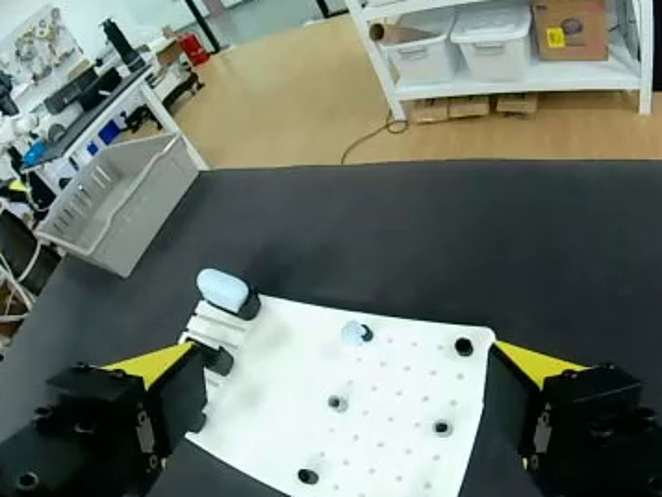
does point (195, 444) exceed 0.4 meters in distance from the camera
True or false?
false
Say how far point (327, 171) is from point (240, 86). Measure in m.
2.918
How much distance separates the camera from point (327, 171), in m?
0.473
